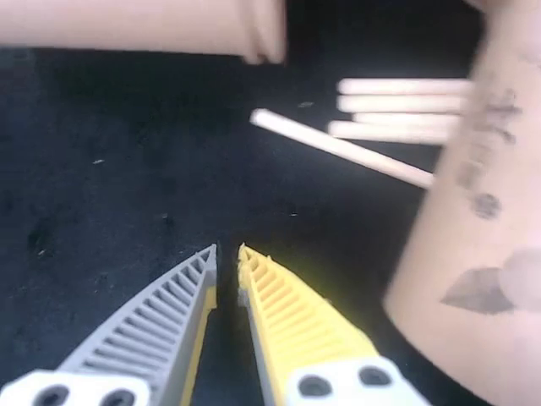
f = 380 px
Q1. Check whether the spot at 361,234 lies at a greater depth than the spot at 428,315. Return a boolean.
A1. true

Q2. What's the camera depth reading for the spot at 259,223? In inches, please.
A2. 5.3 in

Q3. Checking: how far is the spot at 31,131 from my camera right now? In inches, please.
A3. 5.6 in

Q4. how far apart the spot at 31,131 and the spot at 345,147
In inches, please.
A4. 4.5 in

Q5. The spot at 368,215 is how far from the camera? In inches, please.
A5. 5.2 in

Q6. If I'm looking through this camera, how far away is the spot at 219,102? In inches, please.
A6. 5.5 in

Q7. I'm wondering how far the spot at 428,315 is from the spot at 368,215. In inches, please.
A7. 2.2 in

